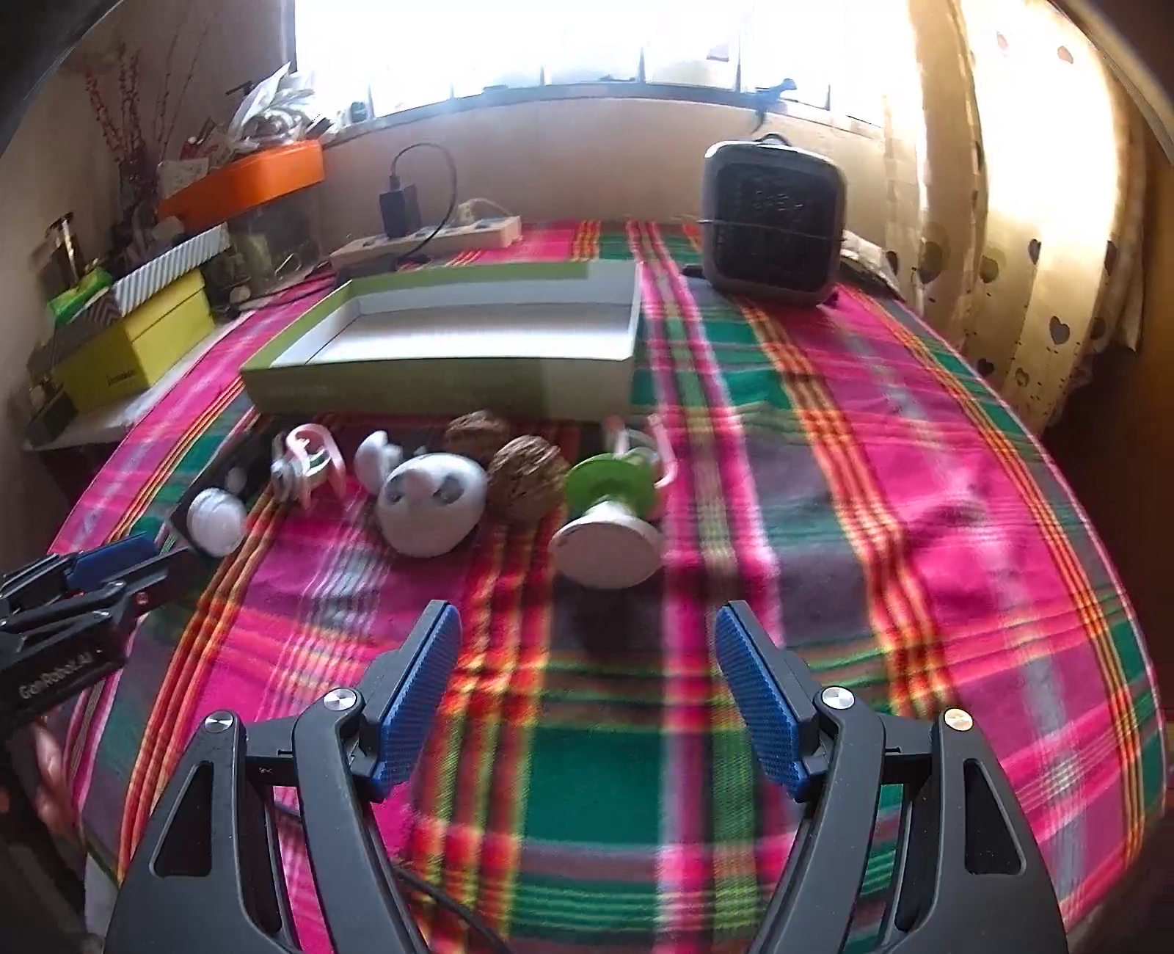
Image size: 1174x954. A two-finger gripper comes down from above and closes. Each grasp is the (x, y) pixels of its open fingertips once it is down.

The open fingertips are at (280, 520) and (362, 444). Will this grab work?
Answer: Yes

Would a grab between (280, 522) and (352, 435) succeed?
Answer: Yes

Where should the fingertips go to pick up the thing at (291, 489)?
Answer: [[260, 530], [368, 426]]

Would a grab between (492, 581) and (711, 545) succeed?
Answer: Yes

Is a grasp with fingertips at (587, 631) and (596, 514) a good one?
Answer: Yes

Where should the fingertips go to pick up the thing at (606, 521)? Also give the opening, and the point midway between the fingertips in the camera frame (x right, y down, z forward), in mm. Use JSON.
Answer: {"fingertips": [[506, 568], [707, 575]], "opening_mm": 66, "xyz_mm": [7, 26, 144]}

